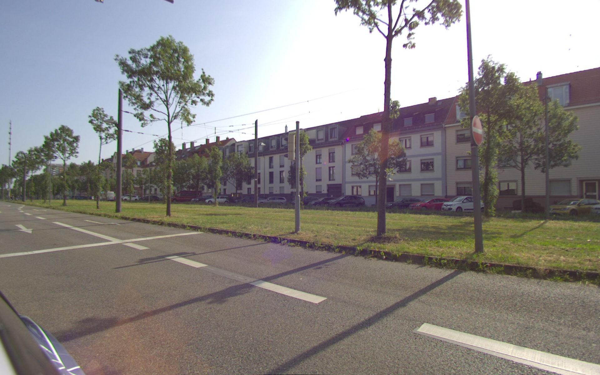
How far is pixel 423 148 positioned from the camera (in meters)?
39.1

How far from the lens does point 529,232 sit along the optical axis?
10.4m

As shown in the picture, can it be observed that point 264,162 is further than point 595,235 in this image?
Yes

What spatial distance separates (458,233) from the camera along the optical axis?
10.1 m

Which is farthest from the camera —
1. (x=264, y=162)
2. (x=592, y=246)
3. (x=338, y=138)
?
(x=264, y=162)

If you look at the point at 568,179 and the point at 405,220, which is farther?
the point at 568,179

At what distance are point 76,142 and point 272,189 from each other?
3148 cm

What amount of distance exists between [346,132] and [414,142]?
12520mm

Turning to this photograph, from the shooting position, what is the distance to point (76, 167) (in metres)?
78.8

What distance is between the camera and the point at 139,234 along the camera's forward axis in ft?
37.0

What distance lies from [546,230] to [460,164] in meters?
28.0

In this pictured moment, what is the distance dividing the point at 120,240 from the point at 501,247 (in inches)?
411

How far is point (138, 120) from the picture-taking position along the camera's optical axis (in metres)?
18.1

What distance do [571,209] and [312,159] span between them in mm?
34843

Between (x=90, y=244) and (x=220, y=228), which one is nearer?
(x=90, y=244)

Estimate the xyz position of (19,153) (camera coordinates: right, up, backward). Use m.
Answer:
(-53.82, 6.27, -60.91)

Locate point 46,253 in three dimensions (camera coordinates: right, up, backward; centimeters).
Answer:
(-623, -163, -779)

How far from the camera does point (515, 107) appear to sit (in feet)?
49.9

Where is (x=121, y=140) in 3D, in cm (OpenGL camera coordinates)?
(-1209, 311, -2173)

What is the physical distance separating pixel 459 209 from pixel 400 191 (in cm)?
1533

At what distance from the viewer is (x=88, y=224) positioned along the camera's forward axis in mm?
15254

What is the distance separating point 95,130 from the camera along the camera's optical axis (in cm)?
2485

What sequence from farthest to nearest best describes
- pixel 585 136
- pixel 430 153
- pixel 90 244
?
pixel 430 153 → pixel 585 136 → pixel 90 244
